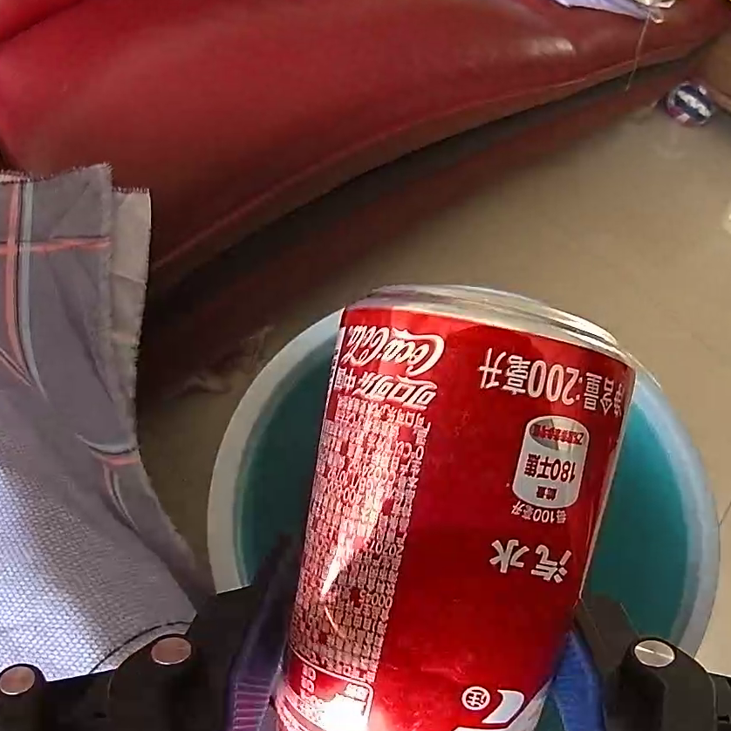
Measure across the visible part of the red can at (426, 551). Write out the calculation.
True span ≈ 4.9 cm
Opposite edges: (305, 531), (584, 579)
Span in pixels = √((584 - 305)² + (579 - 531)²) = 283 px
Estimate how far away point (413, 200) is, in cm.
64.3
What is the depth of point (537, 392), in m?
0.08
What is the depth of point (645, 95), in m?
0.98
